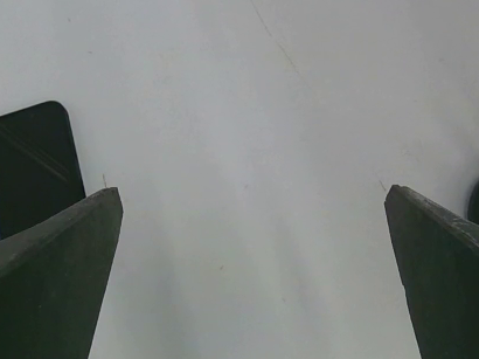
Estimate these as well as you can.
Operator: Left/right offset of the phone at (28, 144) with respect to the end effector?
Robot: 206 mm to the left
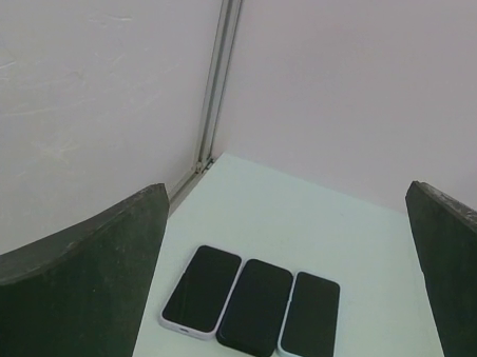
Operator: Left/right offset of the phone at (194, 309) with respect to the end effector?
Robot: 125 mm to the left
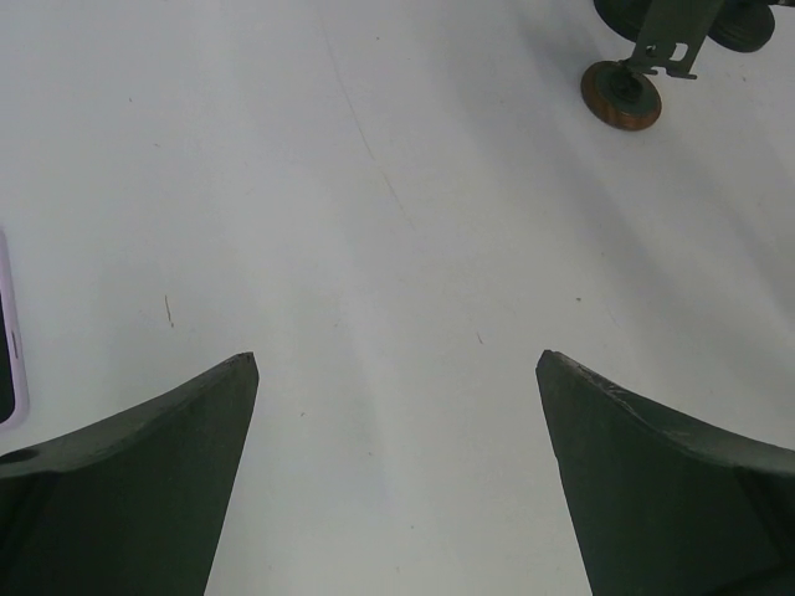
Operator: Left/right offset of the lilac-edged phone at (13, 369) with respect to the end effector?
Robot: 248 mm to the left
